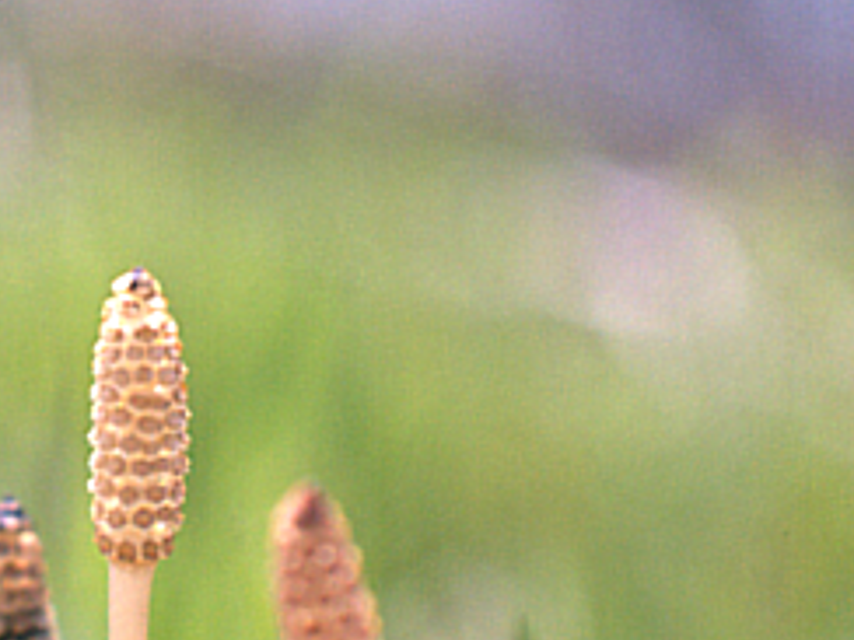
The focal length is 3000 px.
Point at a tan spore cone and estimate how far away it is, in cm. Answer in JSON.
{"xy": [138, 424], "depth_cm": 26.7}
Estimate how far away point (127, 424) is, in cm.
26.7
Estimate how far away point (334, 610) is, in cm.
26.1
